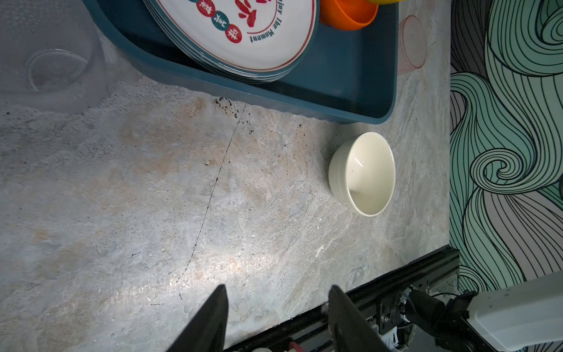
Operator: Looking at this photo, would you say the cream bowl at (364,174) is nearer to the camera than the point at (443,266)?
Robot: yes
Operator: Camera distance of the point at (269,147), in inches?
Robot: 10.7 in
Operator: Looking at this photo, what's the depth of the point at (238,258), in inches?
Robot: 9.9 in
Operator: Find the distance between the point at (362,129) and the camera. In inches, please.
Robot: 14.6 in
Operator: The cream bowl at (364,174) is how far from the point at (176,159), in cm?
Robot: 28.9 cm
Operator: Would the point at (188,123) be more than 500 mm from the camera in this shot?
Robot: no
